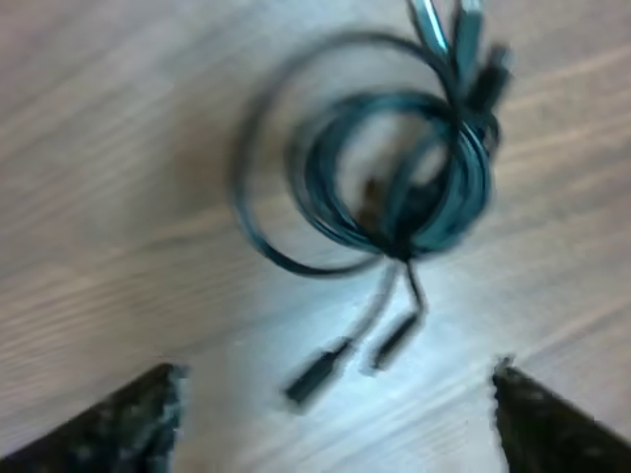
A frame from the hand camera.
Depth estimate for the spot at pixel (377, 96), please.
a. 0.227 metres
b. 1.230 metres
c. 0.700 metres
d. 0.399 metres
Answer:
a.
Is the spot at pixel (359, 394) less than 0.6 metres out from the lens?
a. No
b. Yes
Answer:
b.
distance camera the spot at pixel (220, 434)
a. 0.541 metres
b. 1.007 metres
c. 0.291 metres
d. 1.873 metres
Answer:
c.
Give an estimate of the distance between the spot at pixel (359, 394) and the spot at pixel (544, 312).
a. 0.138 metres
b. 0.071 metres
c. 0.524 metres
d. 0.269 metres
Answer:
a.
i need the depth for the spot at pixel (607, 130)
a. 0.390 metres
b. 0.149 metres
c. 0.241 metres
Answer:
c.
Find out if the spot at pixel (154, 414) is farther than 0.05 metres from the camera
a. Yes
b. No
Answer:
a.
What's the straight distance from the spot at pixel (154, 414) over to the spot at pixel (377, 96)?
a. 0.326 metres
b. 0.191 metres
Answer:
b.
